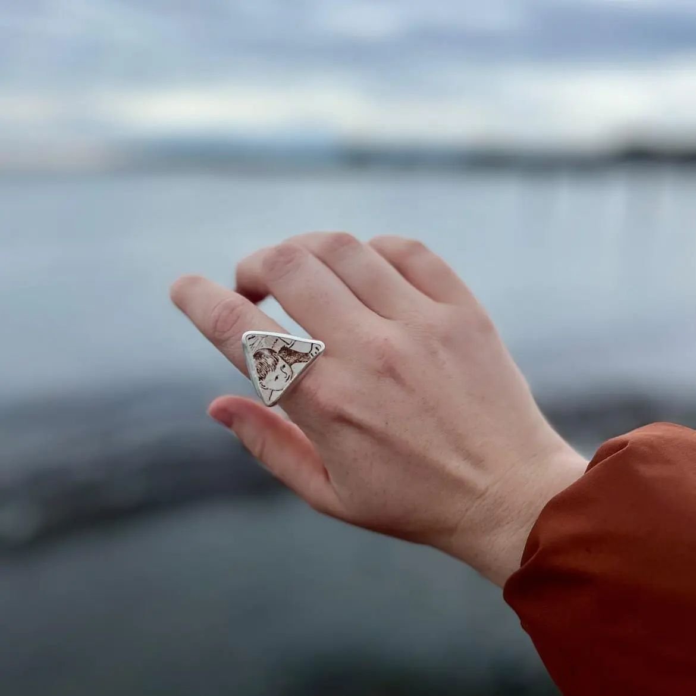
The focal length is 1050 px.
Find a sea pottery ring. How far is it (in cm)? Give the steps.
Pixel: (277, 361)
Opposite edges: (249, 376), (320, 341)
Span in the image = √((320 - 249)² + (376 - 341)²) = 79 px
Physical span ≈ 2.0 cm
Distance = focal length · physical span / span in the image = 1050 · 2.0 / 79 = 26.6 cm
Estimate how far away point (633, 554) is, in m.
0.218
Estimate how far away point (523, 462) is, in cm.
27.4
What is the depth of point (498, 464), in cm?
27.2
